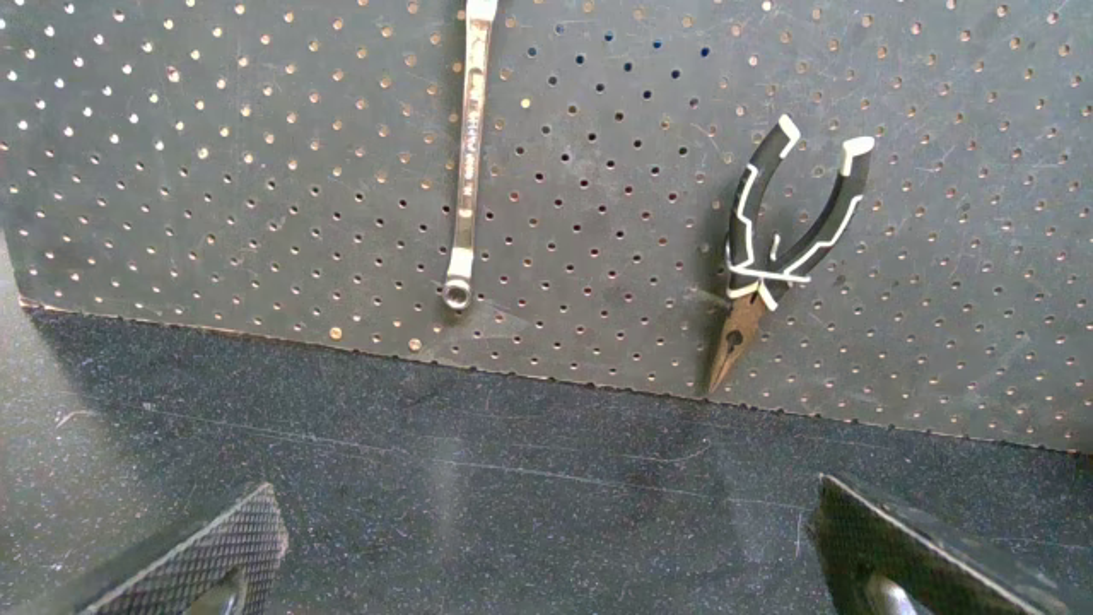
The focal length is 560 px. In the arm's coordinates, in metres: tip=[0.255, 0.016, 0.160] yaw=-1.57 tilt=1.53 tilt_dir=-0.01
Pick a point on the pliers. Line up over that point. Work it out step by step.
Pliers: at (745, 313)
Where the gripper would land: below the image
Gap right in the image ≈ 0.119 m
Gap up in the image ≈ 0.218 m
Image right, in the arm's axes = (cos(yaw), sin(yaw)) = (cos(-1.57), sin(-1.57)) = (0.001, -1.000)
Image up, in the arm's axes = (-sin(yaw), cos(yaw)) = (1.000, 0.001)
Move = gap right × image right + gap up × image up = 0.119 × (0.001, -1.000) + 0.218 × (1.000, 0.001) = (0.218, -0.119) m
New position = tip + move = (0.255, 0.016) + (0.218, -0.119) = (0.473, -0.103) m
Length of the move = √(0.218² + (-0.119)²) = 0.248 m
Lined up before the move (within 0.02 m)? 0.248 ≥ 0.02, so no
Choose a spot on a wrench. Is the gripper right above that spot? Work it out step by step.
Wrench: at (468, 154)
Where the gripper would land: below the image
Gap right in the image ≈ -0.052 m
Gap up in the image ≈ 0.241 m
Image right, in the arm's axes = (cos(yaw), sin(yaw)) = (cos(-1.57), sin(-1.57)) = (0.001, -1.000)
Image up, in the arm's axes = (-sin(yaw), cos(yaw)) = (1.000, 0.001)
Move = gap right × image right + gap up × image up = -0.052 × (0.001, -1.000) + 0.241 × (1.000, 0.001) = (0.241, 0.052) m
New position = tip + move = (0.255, 0.016) + (0.241, 0.052) = (0.496, 0.068) m
Length of the move = √(0.241² + 0.052²) = 0.247 m
Lined up (within 0.02 m)? 0.247 ≥ 0.02, so no
